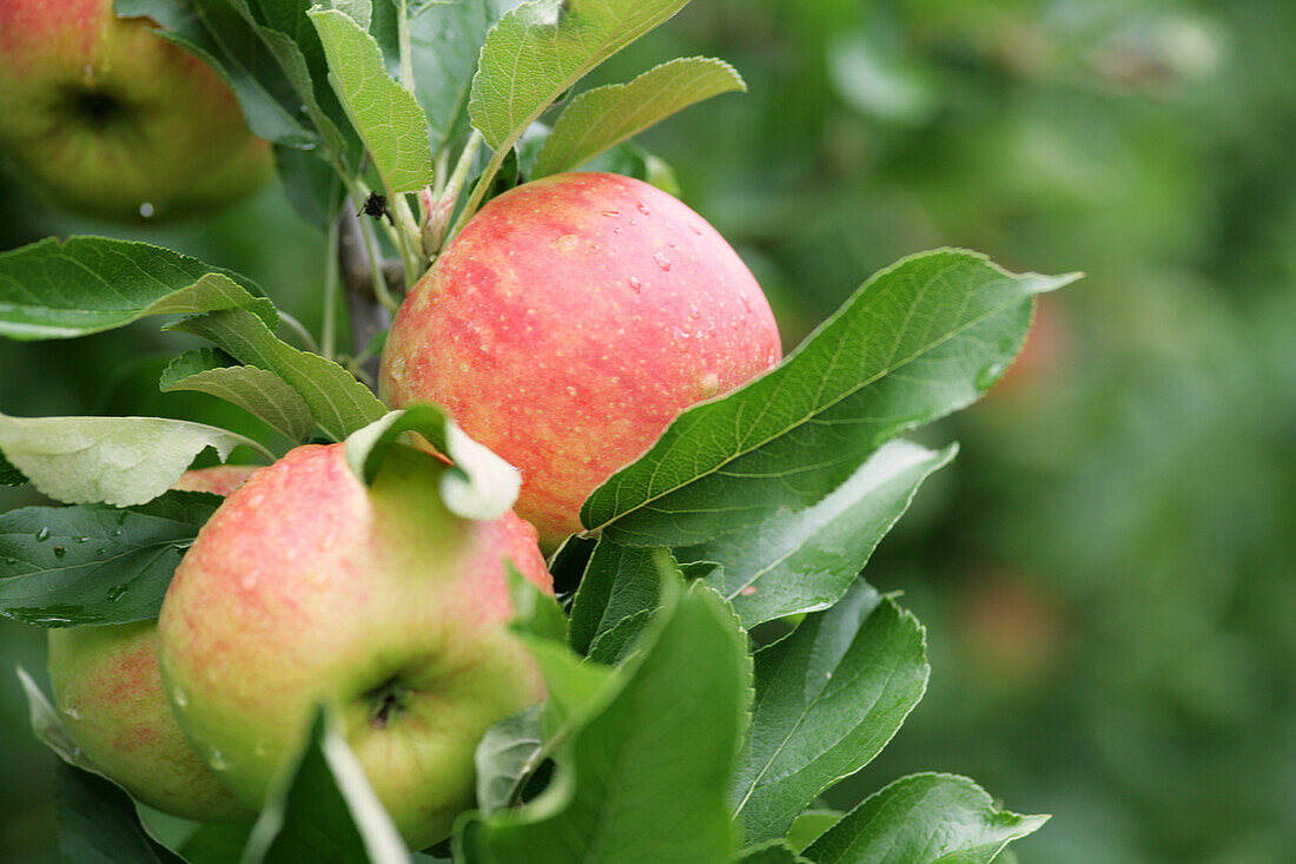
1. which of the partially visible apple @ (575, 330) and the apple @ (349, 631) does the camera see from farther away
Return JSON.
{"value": "partially visible apple"}
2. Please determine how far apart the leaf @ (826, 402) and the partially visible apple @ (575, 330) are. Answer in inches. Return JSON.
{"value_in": 2.1}
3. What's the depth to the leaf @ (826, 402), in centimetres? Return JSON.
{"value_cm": 34.1}
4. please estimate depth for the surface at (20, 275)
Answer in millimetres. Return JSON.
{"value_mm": 336}
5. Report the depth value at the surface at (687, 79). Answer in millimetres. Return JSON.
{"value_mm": 386}
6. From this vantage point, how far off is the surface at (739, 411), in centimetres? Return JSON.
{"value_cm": 34.0}
